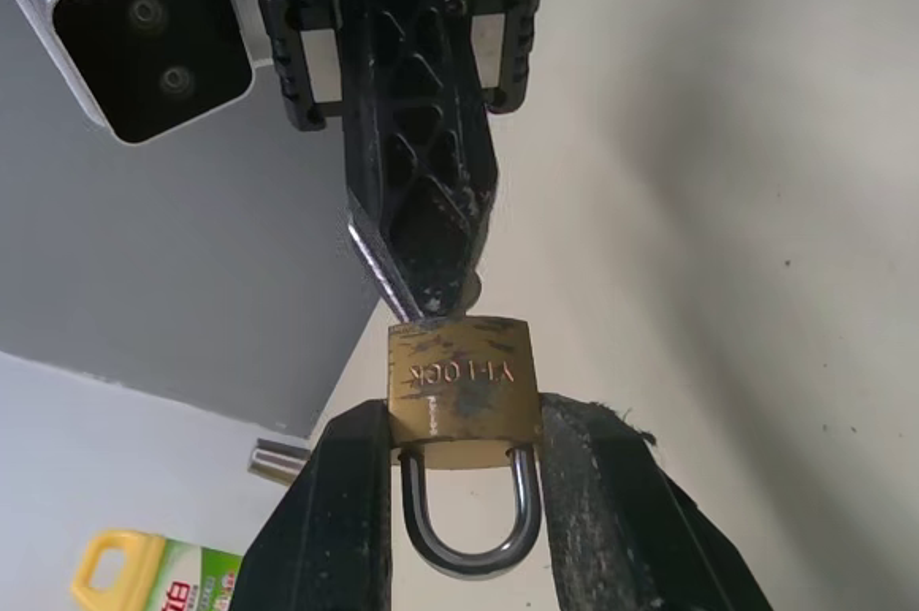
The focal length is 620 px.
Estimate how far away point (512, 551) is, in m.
0.099
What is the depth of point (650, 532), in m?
0.067
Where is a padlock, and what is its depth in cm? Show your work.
Location: (463, 391)
Endpoints: (457, 318), (477, 577)
Size in the image = √((477 − 457)² + (577 − 318)²) = 260 px
Actual size ≈ 4.3 cm
Distance from the camera = focal length × actual size ÷ size in the image = 620 × 4.3 ÷ 260 = 10.3 cm
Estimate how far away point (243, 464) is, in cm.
89.1
